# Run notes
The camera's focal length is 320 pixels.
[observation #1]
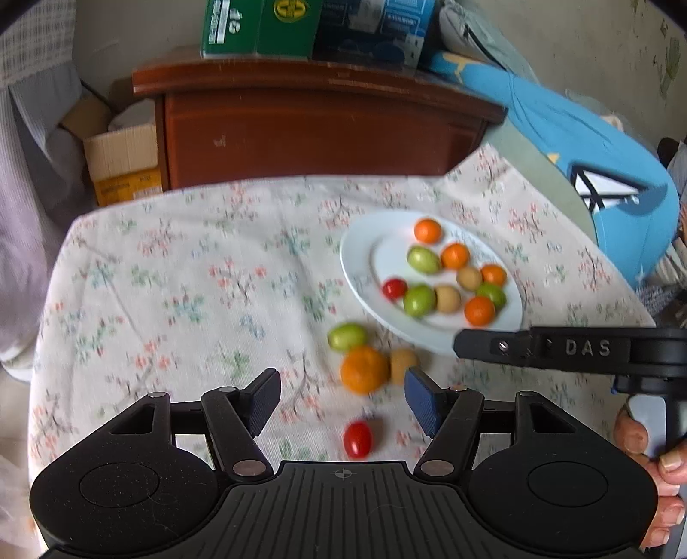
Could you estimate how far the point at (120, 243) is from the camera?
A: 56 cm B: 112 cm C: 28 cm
C
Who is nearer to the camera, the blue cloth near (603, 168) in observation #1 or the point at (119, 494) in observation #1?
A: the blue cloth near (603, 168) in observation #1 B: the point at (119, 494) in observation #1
B
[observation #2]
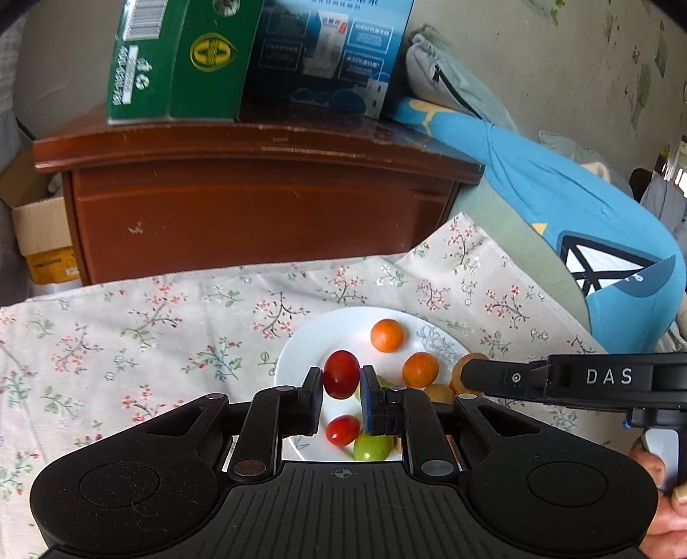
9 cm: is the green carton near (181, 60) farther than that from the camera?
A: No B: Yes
B
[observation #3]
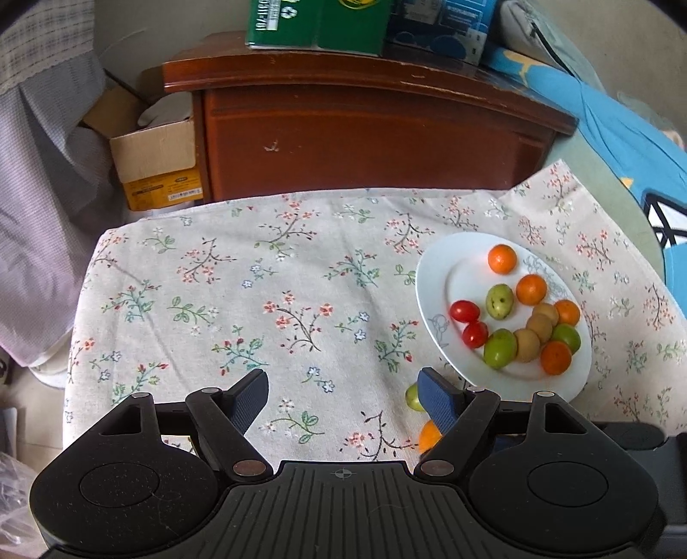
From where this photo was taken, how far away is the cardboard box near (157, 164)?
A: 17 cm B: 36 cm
B
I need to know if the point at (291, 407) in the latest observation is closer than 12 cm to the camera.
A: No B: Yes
A
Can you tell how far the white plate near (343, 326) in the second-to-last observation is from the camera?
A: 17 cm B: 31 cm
B
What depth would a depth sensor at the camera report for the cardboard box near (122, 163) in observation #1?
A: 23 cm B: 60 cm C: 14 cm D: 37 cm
D
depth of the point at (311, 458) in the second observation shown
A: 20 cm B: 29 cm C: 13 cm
A
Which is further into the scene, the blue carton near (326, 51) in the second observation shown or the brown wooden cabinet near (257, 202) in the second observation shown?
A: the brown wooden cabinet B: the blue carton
B
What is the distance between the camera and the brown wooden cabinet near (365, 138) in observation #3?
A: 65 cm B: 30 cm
B
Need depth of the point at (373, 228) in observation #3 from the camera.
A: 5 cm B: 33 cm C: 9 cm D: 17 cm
B
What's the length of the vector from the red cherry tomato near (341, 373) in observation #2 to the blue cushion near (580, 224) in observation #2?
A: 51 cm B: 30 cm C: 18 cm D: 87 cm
B
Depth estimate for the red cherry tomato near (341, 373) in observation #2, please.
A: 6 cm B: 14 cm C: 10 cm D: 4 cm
B
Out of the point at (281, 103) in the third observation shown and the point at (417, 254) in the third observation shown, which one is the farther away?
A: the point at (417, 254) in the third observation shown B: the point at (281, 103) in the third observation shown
A
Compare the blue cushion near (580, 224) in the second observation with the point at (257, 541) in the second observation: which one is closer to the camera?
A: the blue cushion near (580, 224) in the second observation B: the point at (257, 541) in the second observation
B
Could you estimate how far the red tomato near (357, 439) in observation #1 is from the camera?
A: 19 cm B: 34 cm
A
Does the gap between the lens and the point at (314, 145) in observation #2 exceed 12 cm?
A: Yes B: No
A
